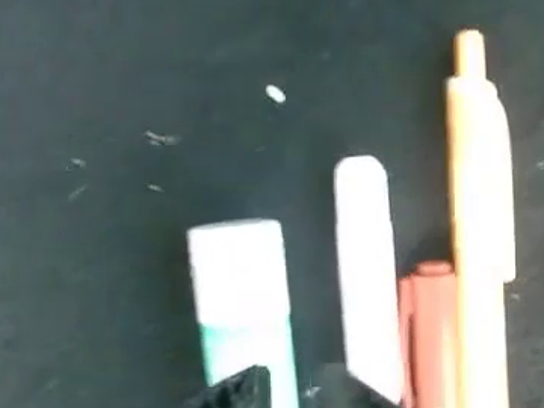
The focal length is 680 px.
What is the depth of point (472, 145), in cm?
16.9
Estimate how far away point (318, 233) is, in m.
0.176
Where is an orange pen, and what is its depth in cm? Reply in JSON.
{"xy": [479, 230], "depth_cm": 17.2}
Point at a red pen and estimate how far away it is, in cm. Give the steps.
Location: (429, 321)
Opposite edges: (402, 346), (454, 346)
Apparent size = 454 - 402 = 52 px
Real size ≈ 1.3 cm
Distance = focal length × real size / apparent size = 680 × 1.3 / 52 = 17.0 cm
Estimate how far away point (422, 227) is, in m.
0.179
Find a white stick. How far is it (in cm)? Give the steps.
Location: (366, 262)
Opposite edges: (338, 282), (396, 278)
Apparent size = √((396 - 338)² + (282 - 278)²) = 58 px
Real size ≈ 1.5 cm
Distance = focal length × real size / apparent size = 680 × 1.5 / 58 = 17.6 cm
